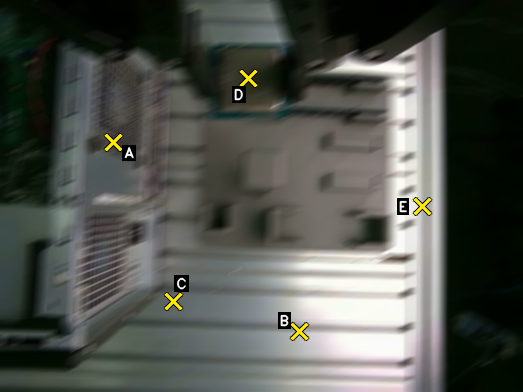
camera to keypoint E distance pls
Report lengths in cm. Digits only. 38.0
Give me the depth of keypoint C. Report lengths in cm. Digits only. 36.9
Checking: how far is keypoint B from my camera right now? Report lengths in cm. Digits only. 37.0
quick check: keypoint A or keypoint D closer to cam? keypoint D
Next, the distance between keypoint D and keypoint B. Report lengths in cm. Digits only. 31.0
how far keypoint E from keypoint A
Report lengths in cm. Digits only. 33.5
